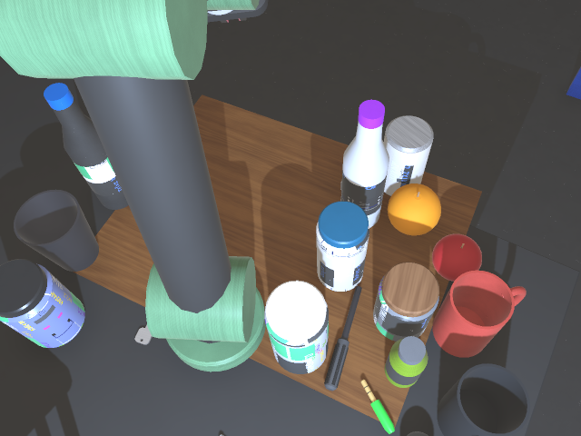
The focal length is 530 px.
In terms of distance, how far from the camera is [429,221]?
0.733 meters

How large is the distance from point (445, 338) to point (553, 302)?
17.6cm

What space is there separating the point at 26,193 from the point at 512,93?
173.3 centimetres

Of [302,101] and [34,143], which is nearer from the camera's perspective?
[34,143]

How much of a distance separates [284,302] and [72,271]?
1.229ft

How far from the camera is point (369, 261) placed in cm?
76.4

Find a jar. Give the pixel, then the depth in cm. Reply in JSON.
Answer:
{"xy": [341, 245], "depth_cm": 62.3}

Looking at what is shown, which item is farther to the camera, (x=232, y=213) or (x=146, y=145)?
(x=232, y=213)

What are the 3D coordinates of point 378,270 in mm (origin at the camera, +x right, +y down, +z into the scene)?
(126, 75, 756)

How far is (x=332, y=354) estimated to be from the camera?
689 millimetres

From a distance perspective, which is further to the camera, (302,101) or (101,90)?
(302,101)

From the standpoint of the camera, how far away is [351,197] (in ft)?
2.379

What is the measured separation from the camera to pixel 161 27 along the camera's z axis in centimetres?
30.6

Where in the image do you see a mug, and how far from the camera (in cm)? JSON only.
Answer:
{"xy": [478, 308], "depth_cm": 69.7}

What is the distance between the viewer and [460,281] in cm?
63.5

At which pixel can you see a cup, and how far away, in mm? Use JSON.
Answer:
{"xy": [53, 223], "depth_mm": 769}

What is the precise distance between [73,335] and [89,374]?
5.9 centimetres

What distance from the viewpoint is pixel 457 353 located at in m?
0.678

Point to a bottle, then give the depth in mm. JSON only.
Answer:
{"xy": [406, 361], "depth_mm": 601}

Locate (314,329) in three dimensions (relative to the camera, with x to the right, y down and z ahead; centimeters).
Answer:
(2.6, 11.9, 56.3)

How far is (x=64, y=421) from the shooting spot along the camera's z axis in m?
0.674
